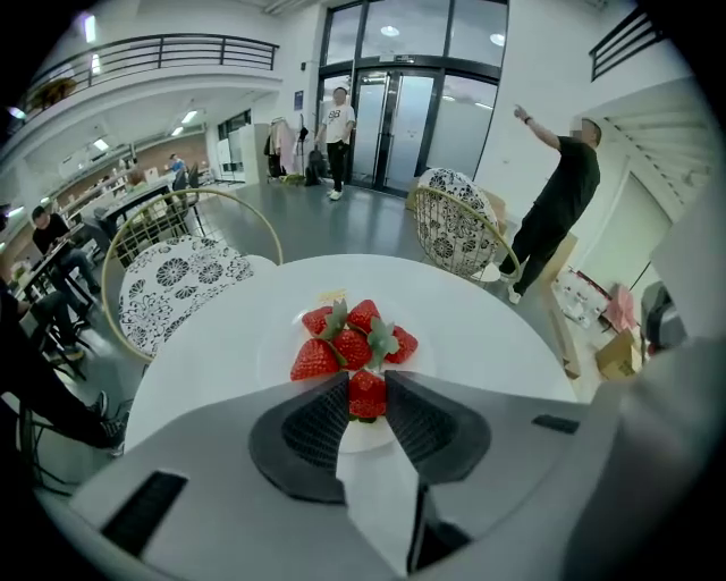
Check whether the distance from the camera to the plate at column 279, row 339 is below 10 cm. True or false?
False
What's the depth to the strawberry at column 366, row 393?
Approximately 10.4 cm
Tell me how much more distant the surface at column 403, row 209 is than the surface at column 243, row 246.
Approximately 119.6 cm
What is the true 3D distance from the plate at column 279, row 339 to the strawberry at column 366, row 393?
Approximately 9.3 cm
Checking: how far is the surface at column 403, row 209 from the surface at column 523, row 322?
Approximately 297.7 cm
How far away does the surface at column 523, row 322 sit from the point where this was shot?
Approximately 20.5 cm
